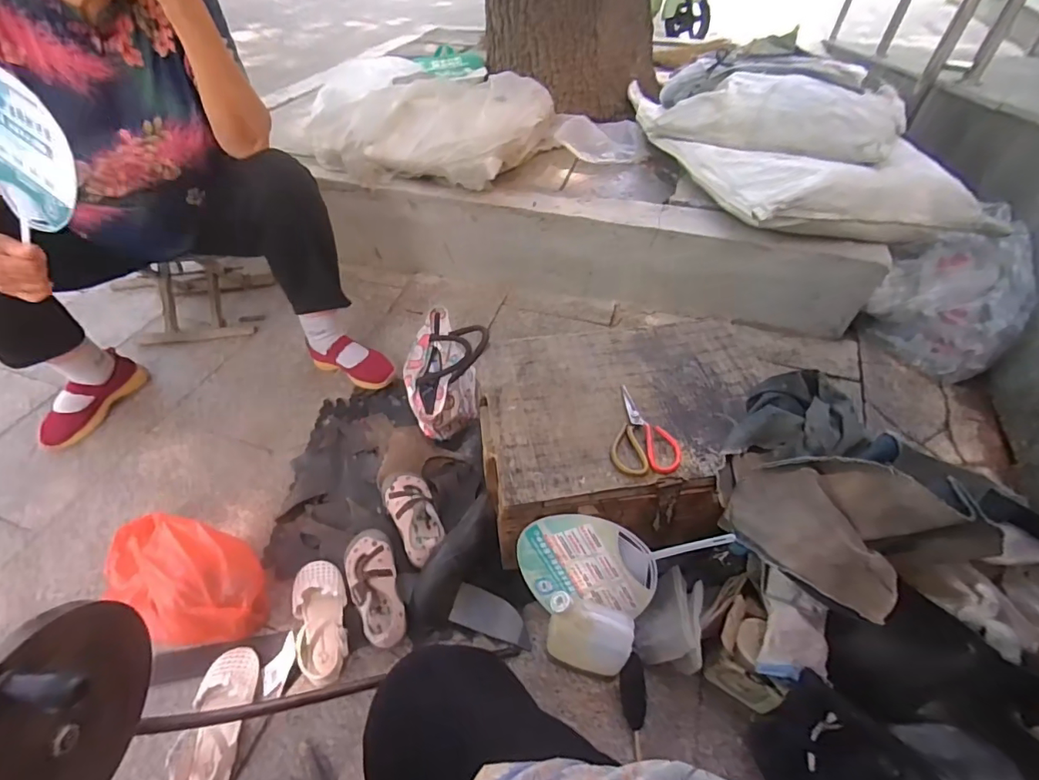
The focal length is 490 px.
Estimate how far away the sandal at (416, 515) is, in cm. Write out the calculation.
Edge pixels: (385, 479), (424, 565)
True span ≈ 16.3 cm
Span in the image = √((424 - 385)² + (565 - 479)²) = 94 px
Depth = focal length × true span / span in the image = 490 × 16.3 / 94 = 85.0 cm
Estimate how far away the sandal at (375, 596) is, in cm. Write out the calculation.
Edge pixels: (362, 531), (387, 649)
True span ≈ 19.2 cm
Span in the image = √((387 - 362)² + (649 - 531)²) = 121 px
Depth = focal length × true span / span in the image = 490 × 19.2 / 121 = 77.8 cm
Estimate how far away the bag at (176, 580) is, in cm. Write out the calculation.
Edge pixels: (105, 580), (265, 580)
True span ≈ 25.7 cm
Span in the image = 265 - 105 = 160 px
Depth = focal length × true span / span in the image = 490 × 25.7 / 160 = 78.7 cm
